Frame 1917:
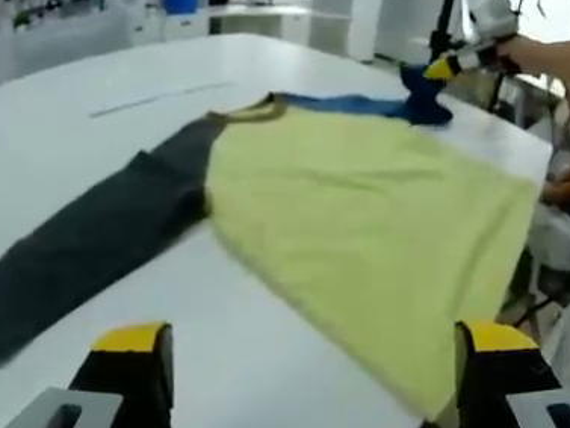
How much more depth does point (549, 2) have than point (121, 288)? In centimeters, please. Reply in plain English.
Point (549, 2) is farther from the camera than point (121, 288) by 196.2 cm.
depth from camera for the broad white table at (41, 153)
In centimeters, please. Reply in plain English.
The z-distance from the camera to the broad white table at (41, 153) is 35.7 cm.
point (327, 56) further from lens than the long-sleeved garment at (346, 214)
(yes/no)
yes
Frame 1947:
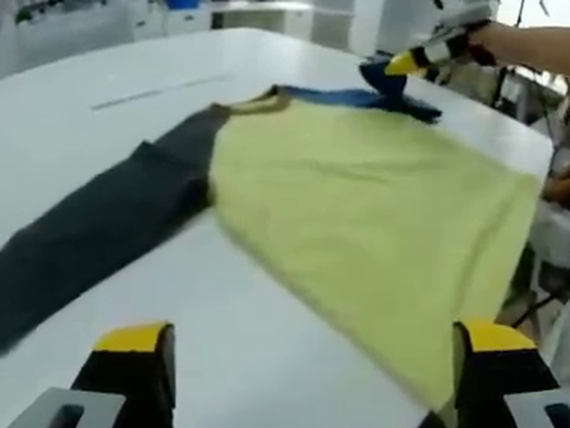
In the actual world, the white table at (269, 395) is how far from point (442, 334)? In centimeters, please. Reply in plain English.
The real-world distance between the white table at (269, 395) and point (442, 334) is approximately 12.0 cm.
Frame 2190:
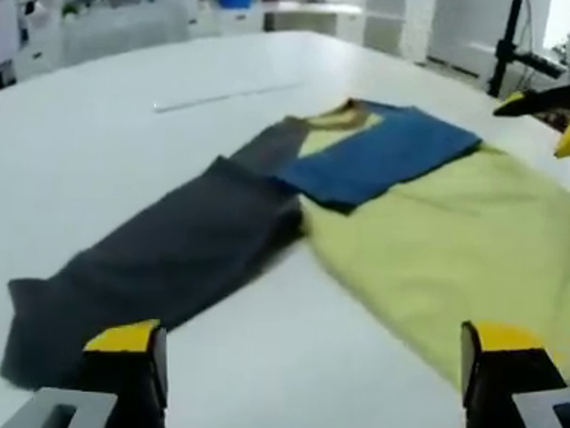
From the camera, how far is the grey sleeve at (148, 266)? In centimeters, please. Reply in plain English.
The grey sleeve at (148, 266) sits 23.0 cm from the camera.
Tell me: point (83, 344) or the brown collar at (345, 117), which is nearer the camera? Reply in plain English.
From the camera's viewpoint, the closer of point (83, 344) and the brown collar at (345, 117) is point (83, 344).
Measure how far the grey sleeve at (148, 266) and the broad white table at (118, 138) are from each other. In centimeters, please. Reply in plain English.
Taking depth into account, the grey sleeve at (148, 266) and the broad white table at (118, 138) are 25.7 cm apart.
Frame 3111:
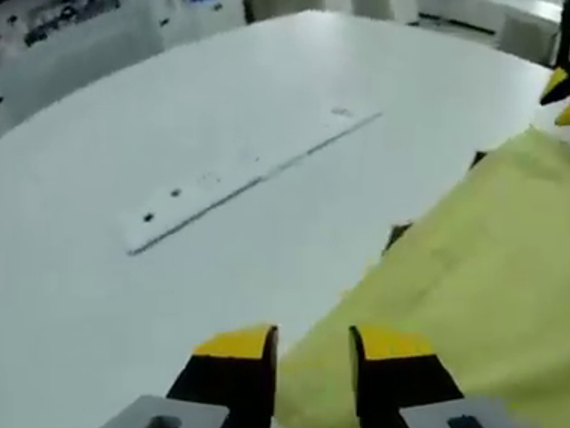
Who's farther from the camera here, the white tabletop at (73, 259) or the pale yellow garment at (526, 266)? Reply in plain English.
Of the white tabletop at (73, 259) and the pale yellow garment at (526, 266), the one farther from the camera is the white tabletop.
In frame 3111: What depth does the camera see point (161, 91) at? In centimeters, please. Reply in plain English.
Seen from the camera, point (161, 91) lies at a depth of 47.6 cm.
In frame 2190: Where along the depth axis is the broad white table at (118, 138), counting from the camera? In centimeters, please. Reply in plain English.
The distance between the lens and the broad white table at (118, 138) is 39.9 cm.
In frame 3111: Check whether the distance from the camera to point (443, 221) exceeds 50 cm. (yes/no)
no
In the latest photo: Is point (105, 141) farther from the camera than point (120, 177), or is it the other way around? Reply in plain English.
Comparing how far point (105, 141) and point (120, 177) are from the camera, the farther is point (105, 141).
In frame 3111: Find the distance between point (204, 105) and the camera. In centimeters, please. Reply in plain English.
The distance between the lens and point (204, 105) is 40.8 cm.
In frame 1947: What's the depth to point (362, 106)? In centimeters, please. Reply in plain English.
Along the camera's viewing axis, point (362, 106) is 48.5 cm out.
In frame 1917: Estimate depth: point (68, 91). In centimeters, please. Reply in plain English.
The range from the camera to point (68, 91) is 55.2 cm.
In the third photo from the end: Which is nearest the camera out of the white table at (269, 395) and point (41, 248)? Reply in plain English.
Of the white table at (269, 395) and point (41, 248), the lower depth value goes to the white table at (269, 395).
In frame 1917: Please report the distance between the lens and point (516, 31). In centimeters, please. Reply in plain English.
Measured from the camera, point (516, 31) is 32.4 cm away.
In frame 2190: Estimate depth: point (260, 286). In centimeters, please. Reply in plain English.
In camera coordinates, point (260, 286) has a depth of 23.0 cm.
